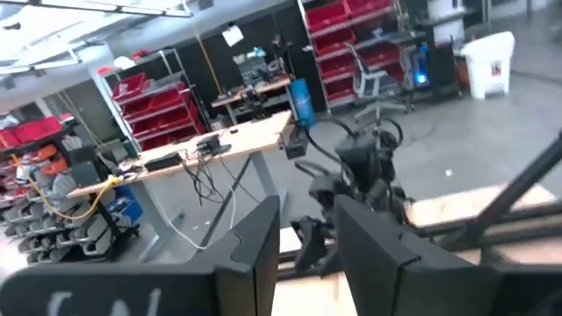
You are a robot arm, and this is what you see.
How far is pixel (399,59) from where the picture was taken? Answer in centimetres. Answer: 370.5 cm.
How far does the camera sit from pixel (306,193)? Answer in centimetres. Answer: 265.9 cm.
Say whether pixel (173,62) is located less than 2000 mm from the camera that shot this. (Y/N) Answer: N.
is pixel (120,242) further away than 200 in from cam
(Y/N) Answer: N.
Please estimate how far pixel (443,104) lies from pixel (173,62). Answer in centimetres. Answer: 394.2 cm.
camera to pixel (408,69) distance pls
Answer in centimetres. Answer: 364.4 cm.
